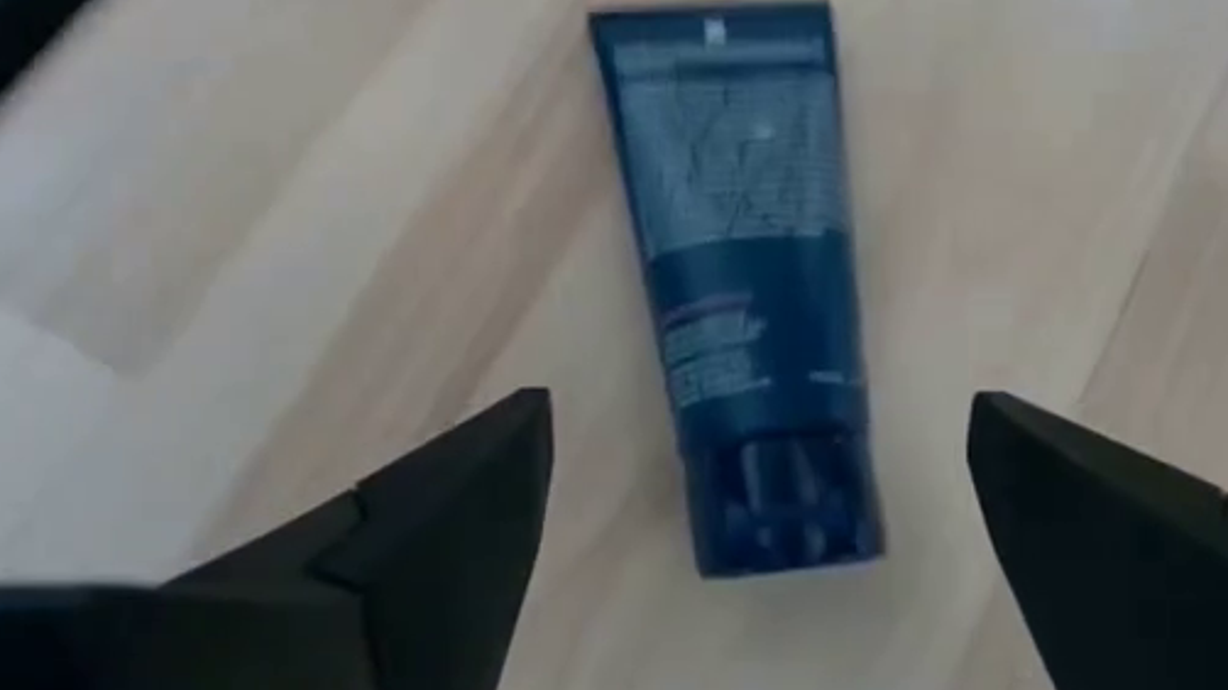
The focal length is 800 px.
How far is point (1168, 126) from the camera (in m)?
0.161
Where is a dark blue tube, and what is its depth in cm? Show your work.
Position in the image: (737, 245)
Opposite edges: (710, 7), (767, 574)
Span in pixels = √((767 - 710)² + (574 - 7)²) = 570 px
Actual span ≈ 9.4 cm
Distance from the camera = focal length × actual span / span in pixels = 800 × 9.4 / 570 = 13.2 cm
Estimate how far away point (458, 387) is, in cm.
13.3
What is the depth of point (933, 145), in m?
0.153
